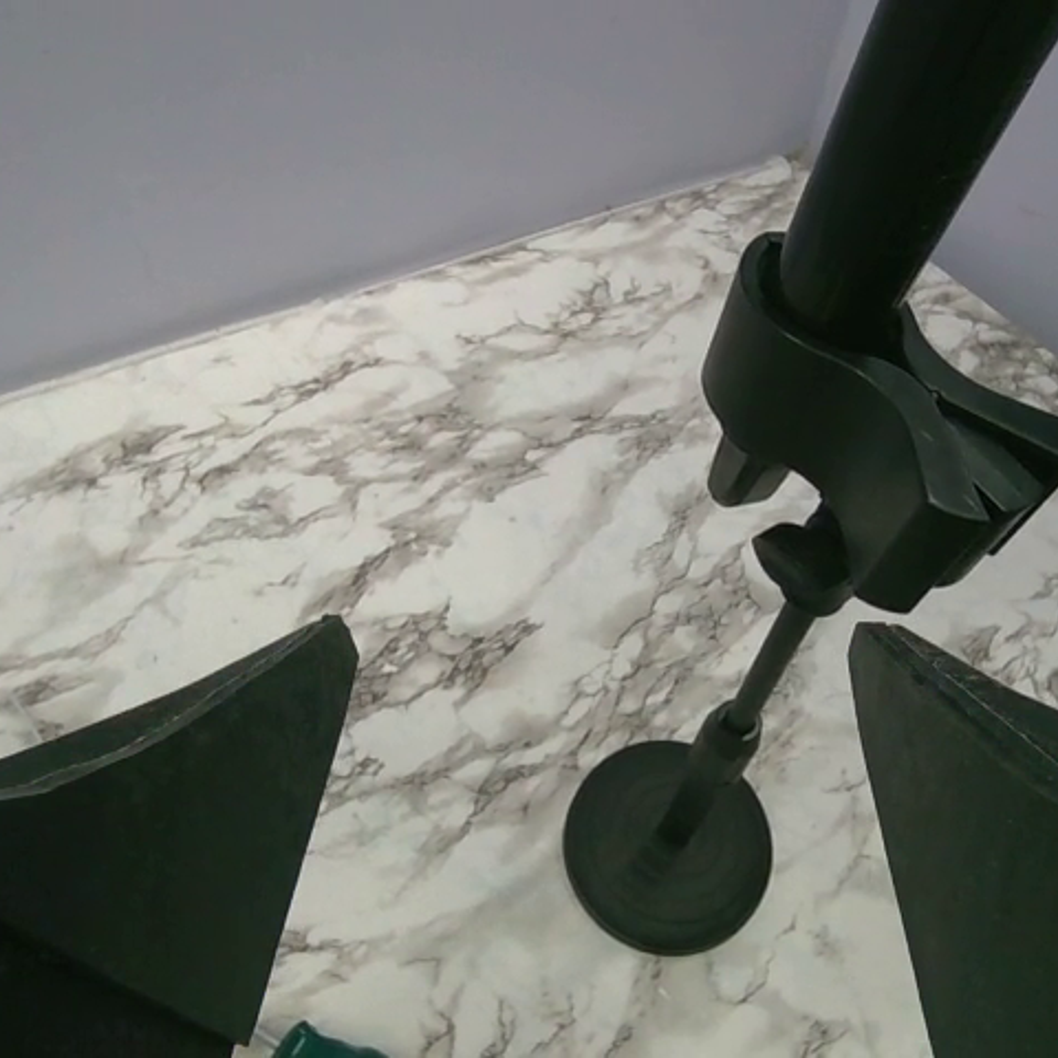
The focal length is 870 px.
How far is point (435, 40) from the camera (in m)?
0.586
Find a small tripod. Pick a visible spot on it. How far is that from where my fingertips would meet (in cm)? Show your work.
Where the fingertips would meet: at (605, 648), depth ≈ 14.9 cm
Small tripod: at (825, 384), depth ≈ 20.7 cm
Forward = object depth - fingertip depth = 20.7 - 14.9 = 5.8 cm
Right of the fingertips ≈ 5.0 cm
Down from the fingertips ≈ -5.6 cm
Straight-line distance = sqrt(forward^2 + right^2 + down^2) = sqrt(5.8^2 + 5.0^2 + (-5.6)^2) = 9.5 cm
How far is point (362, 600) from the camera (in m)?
0.514
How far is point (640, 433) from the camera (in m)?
0.636
